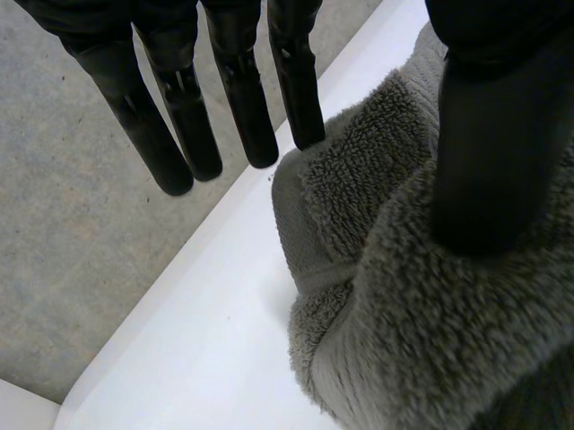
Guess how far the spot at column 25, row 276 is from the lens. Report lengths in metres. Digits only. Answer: 0.555
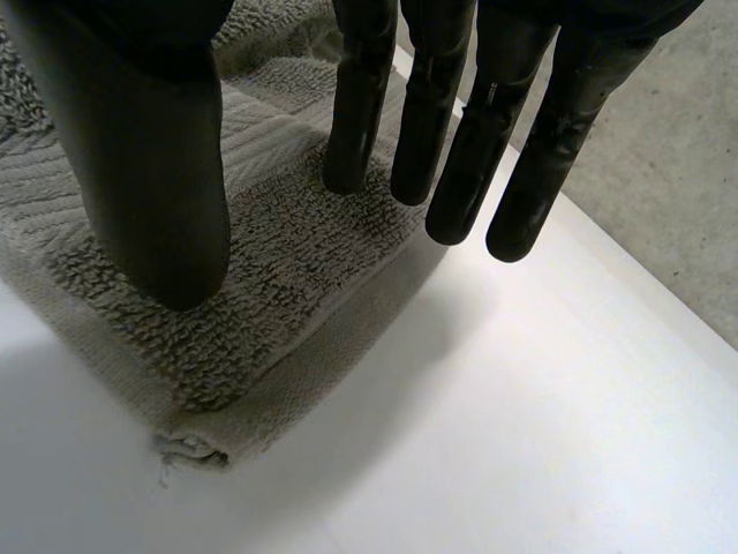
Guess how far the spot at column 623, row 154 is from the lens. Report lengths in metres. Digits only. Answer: 0.516
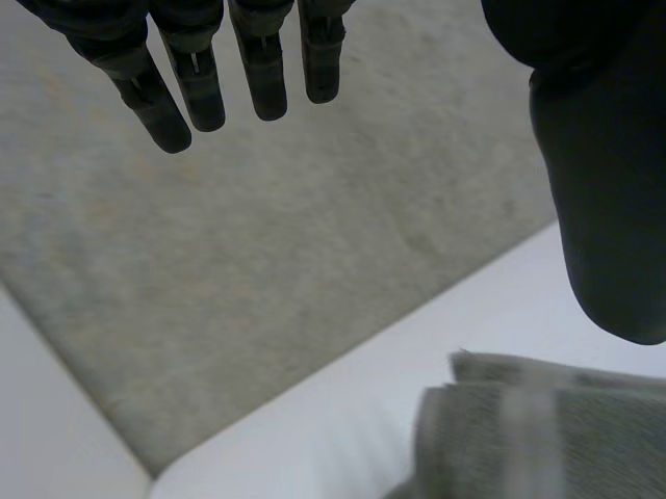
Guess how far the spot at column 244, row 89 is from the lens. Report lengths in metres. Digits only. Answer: 0.633
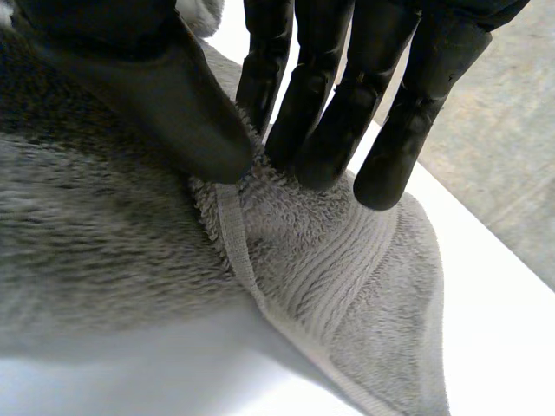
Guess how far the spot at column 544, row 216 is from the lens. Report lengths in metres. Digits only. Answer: 0.508
